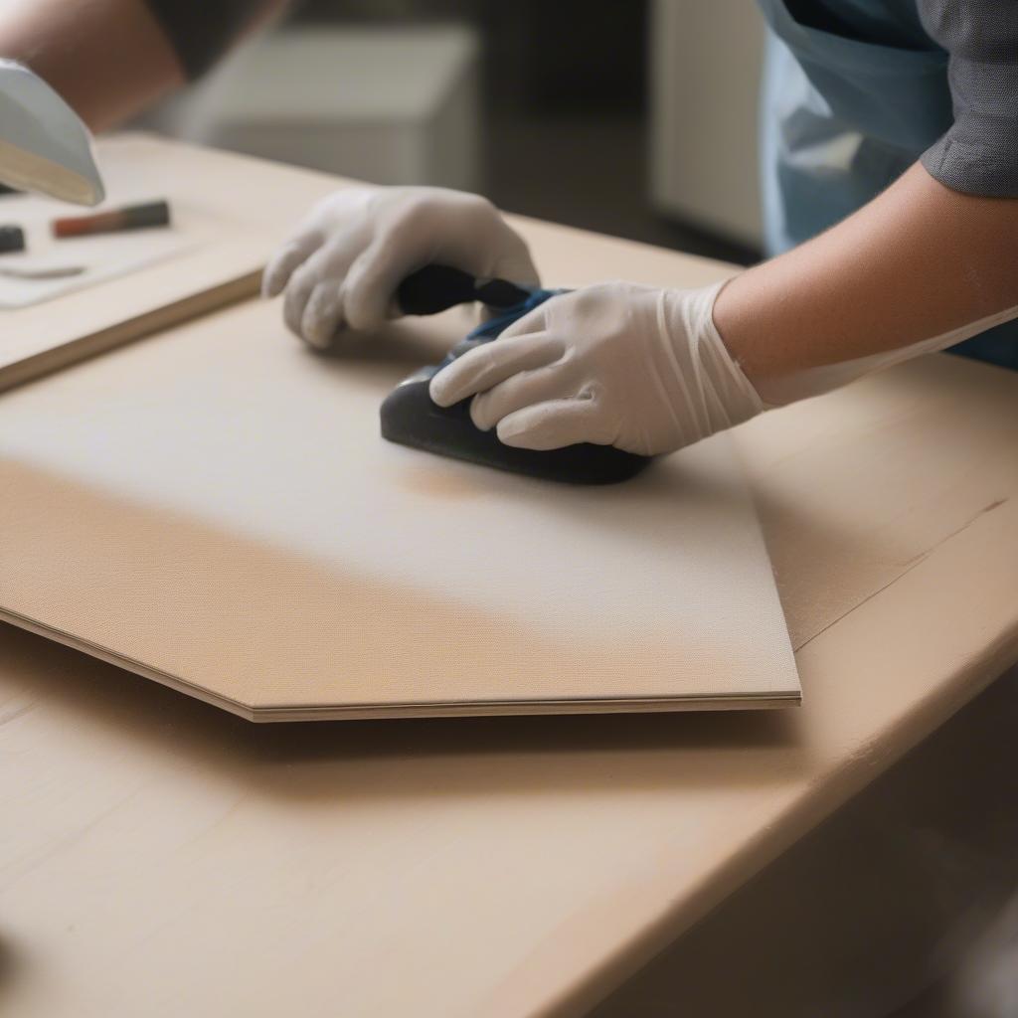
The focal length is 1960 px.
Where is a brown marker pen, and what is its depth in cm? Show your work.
Position in the image: (113, 220)
Endpoints: (53, 230), (169, 212)
Size in pixels = sqrt((169 - 53)**2 + (230 - 212)**2) = 117 px
Real size ~ 9.2 cm
Distance = focal length * real size / size in pixels = 1960 * 9.2 / 117 = 154.1 cm
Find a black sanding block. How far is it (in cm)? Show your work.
Position in the image: (456, 421)
Endpoints: (397, 292), (575, 483)
Size in pixels = sqrt((575 - 397)**2 + (483 - 292)**2) = 261 px
Real size ~ 15.7 cm
Distance = focal length * real size / size in pixels = 1960 * 15.7 / 261 = 117.9 cm
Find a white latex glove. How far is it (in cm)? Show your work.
Position in the image: (606, 372)
Endpoints: (432, 384), (738, 366)
Size in pixels = sqrt((738 - 432)**2 + (384 - 366)**2) = 307 px
Real size ~ 18.0 cm
Distance = focal length * real size / size in pixels = 1960 * 18.0 / 307 = 114.9 cm
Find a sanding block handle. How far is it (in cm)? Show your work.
Position in the image: (453, 290)
Endpoints: (396, 290), (529, 291)
Size in pixels = sqrt((529 - 396)**2 + (291 - 290)**2) = 133 px
Real size ~ 8.8 cm
Distance = focal length * real size / size in pixels = 1960 * 8.8 / 133 = 129.7 cm
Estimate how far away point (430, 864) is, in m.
0.91
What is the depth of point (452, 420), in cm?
117.2
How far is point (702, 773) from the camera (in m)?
0.96
